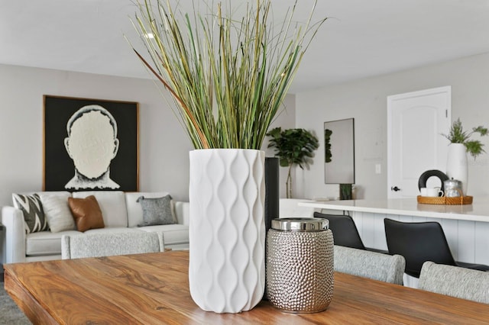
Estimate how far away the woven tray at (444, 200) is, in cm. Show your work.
Endpoints: (417, 200), (472, 200)
Actual size: about 37.5 cm
Size in the image = 472 - 417 = 55 px
Focal length: about 510 px
Depth = focal length * actual size / size in the image = 510 * 37.5 / 55 = 347.7 cm
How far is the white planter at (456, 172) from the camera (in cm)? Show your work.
Endpoints: (464, 144), (463, 194)
Actual size: about 34.6 cm
Size in the image = sqrt((464 - 463)^2 + (194 - 144)^2) = 50 px
Depth = focal length * actual size / size in the image = 510 * 34.6 / 50 = 352.9 cm
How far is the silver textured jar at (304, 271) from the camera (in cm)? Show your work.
Endpoints: (300, 217), (300, 313)
Actual size: about 18.8 cm
Size in the image = 313 - 217 = 96 px
Depth = focal length * actual size / size in the image = 510 * 18.8 / 96 = 99.9 cm
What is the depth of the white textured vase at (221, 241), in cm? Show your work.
Endpoints: (228, 148), (228, 313)
Actual size: about 33.3 cm
Size in the image = 313 - 148 = 165 px
Depth = focal length * actual size / size in the image = 510 * 33.3 / 165 = 102.9 cm
